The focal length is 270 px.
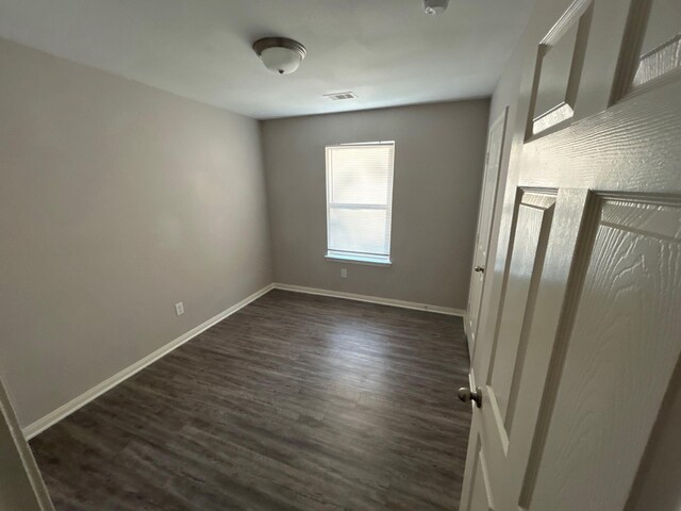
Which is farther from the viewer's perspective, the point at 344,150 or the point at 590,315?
the point at 344,150

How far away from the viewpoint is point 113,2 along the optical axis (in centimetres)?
119

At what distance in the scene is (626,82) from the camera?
332 mm

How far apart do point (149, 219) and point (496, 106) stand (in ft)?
10.1

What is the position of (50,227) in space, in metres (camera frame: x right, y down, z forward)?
(-1.87, -0.18, 1.72)

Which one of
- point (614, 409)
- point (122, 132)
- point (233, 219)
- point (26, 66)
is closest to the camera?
point (614, 409)

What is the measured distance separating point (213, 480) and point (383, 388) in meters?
1.23

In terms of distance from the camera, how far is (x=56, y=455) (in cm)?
160

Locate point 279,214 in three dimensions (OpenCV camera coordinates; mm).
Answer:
(-873, -584, 3812)

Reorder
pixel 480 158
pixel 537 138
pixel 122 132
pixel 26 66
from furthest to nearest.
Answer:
pixel 480 158 → pixel 122 132 → pixel 26 66 → pixel 537 138

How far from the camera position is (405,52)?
1.66m

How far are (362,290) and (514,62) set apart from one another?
8.92 feet

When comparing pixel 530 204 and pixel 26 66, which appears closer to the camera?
pixel 530 204

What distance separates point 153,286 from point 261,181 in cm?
189

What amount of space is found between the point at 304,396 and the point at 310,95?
259 centimetres

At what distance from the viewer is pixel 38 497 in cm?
51

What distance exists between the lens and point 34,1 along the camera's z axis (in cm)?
116

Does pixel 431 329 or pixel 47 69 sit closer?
pixel 47 69

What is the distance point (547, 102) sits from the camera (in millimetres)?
583

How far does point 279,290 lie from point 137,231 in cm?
209

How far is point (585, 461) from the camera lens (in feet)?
1.18

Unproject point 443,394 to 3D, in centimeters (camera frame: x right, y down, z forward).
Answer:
(79, 106, 205)

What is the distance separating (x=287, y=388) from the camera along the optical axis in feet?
6.93
